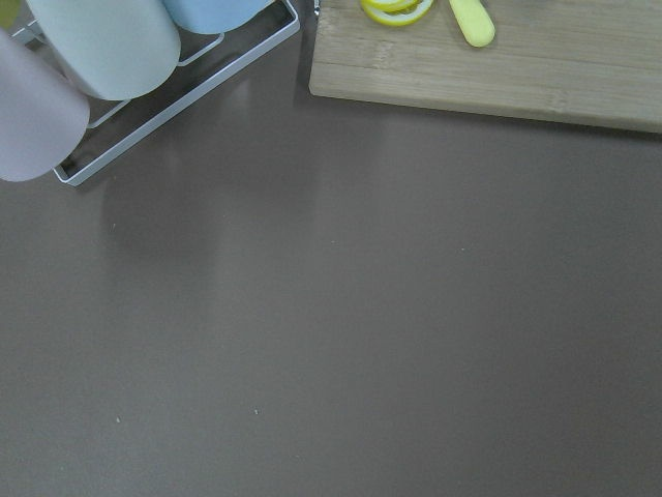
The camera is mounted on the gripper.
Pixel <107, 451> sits 377mm from the camera.
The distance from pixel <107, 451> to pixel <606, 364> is 388mm.
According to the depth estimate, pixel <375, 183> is 376mm from the camera.
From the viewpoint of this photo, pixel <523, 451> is 356mm away.
